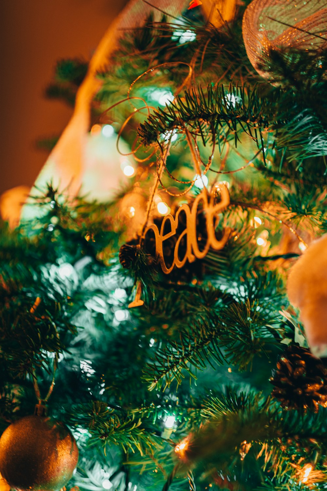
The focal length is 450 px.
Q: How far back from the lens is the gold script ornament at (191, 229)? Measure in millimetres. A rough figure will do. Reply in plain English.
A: Maybe 396 millimeters.
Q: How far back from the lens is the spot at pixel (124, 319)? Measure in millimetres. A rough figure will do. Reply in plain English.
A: Maybe 481 millimeters.
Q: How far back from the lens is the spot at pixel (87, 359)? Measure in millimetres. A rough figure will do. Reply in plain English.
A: Maybe 431 millimeters.
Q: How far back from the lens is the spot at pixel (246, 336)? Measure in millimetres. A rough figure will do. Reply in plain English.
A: Maybe 361 millimeters.
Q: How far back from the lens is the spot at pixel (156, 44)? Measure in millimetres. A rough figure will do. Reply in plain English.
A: Maybe 497 millimeters.
